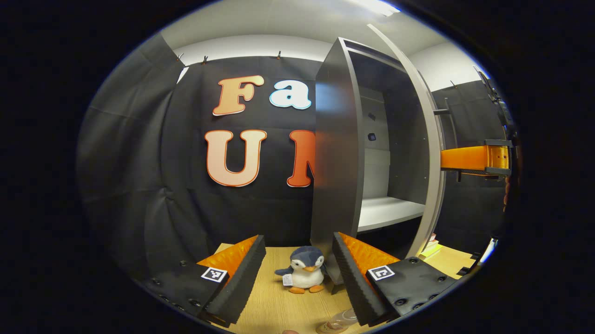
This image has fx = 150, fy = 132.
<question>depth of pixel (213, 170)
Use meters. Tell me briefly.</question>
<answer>It's about 0.619 meters away.</answer>
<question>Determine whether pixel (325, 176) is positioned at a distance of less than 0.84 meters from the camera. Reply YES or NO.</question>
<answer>YES</answer>
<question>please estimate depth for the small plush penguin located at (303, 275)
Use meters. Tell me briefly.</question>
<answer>The depth is 0.319 meters.</answer>
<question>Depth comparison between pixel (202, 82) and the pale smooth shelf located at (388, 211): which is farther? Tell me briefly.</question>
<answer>Pixel (202, 82) is the farther one.</answer>
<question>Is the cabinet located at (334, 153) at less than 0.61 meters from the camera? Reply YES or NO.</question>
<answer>YES</answer>
